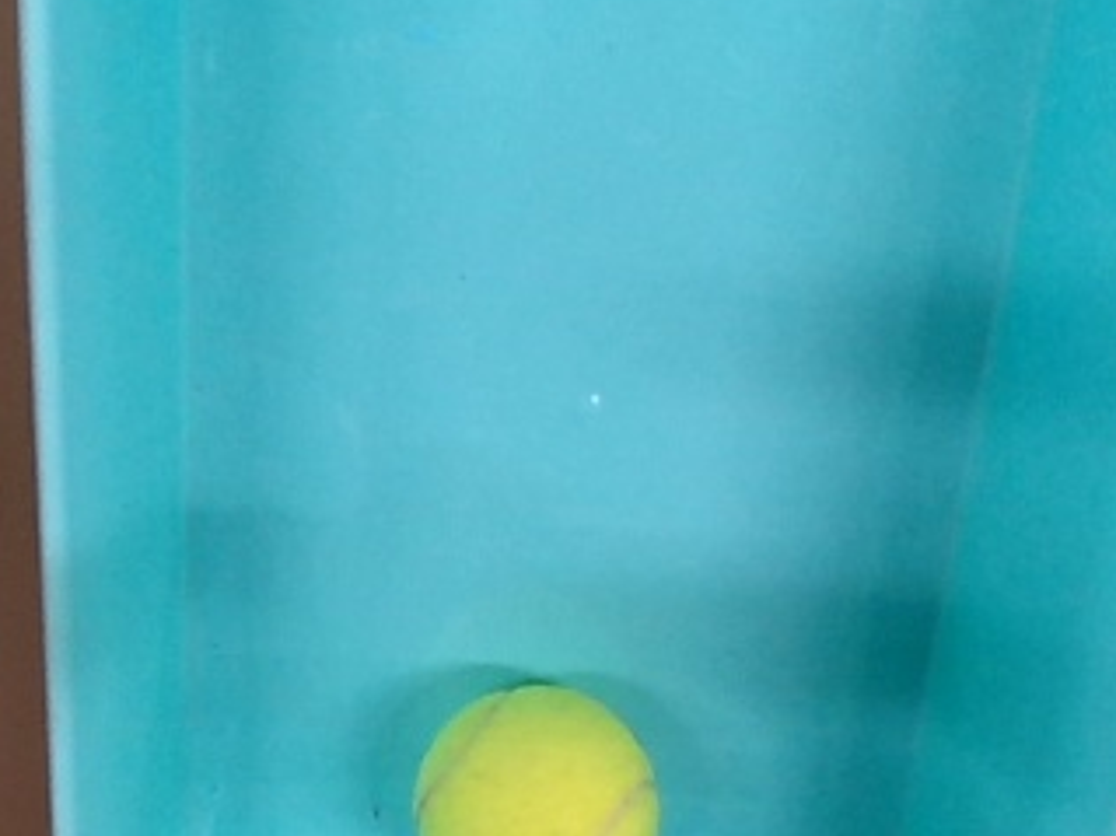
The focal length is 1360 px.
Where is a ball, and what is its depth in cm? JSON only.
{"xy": [537, 809], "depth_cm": 34.2}
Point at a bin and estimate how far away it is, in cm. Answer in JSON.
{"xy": [92, 379], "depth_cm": 28.4}
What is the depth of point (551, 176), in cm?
33.5
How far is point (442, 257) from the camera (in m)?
0.34
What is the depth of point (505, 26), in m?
0.32
